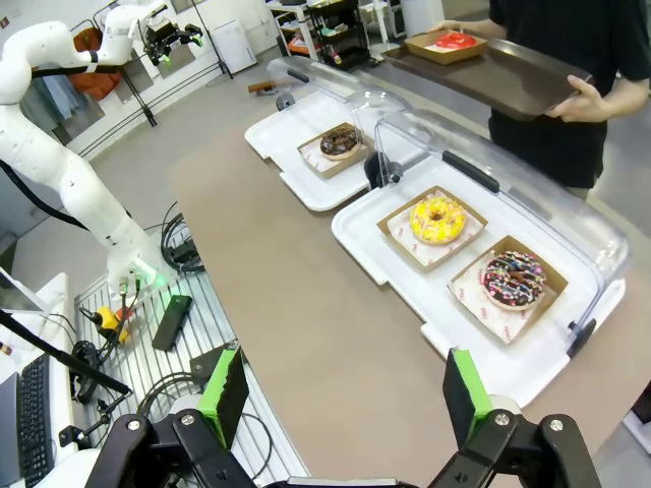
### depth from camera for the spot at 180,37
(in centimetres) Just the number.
77.7

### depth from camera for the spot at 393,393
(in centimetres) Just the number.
47.8

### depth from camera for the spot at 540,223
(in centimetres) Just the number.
36.3

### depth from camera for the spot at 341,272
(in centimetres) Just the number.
62.9

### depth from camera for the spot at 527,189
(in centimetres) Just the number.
38.8

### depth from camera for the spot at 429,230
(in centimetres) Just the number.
59.3

